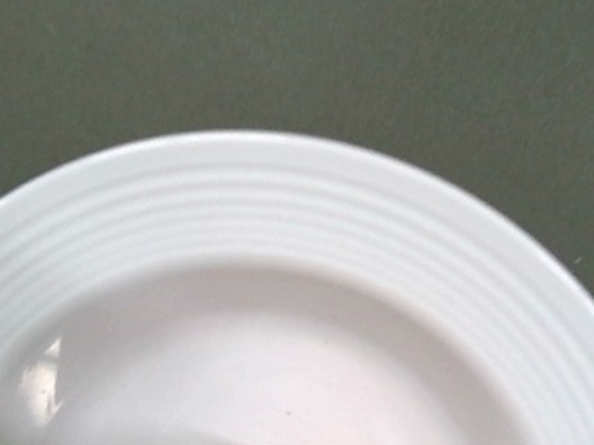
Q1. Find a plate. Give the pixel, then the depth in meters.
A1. [310, 220], 0.167 meters

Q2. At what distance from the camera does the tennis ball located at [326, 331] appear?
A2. no tennis ball visible

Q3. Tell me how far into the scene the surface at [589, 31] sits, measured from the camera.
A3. 0.188 meters

